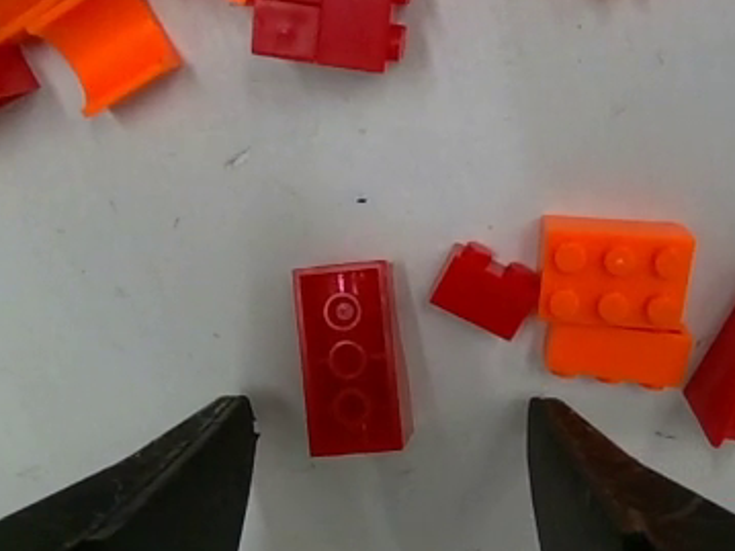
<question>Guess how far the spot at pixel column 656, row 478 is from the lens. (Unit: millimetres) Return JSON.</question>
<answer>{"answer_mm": 98}</answer>
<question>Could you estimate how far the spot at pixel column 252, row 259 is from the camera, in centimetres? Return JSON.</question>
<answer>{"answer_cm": 14.3}</answer>
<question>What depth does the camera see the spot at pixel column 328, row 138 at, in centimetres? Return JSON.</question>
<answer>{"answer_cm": 13.5}</answer>
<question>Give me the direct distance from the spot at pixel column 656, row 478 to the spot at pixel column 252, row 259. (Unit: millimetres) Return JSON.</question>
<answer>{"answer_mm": 78}</answer>
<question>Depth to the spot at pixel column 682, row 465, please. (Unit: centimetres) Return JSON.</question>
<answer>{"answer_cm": 14.7}</answer>
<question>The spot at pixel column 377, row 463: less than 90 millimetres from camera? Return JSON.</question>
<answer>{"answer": false}</answer>
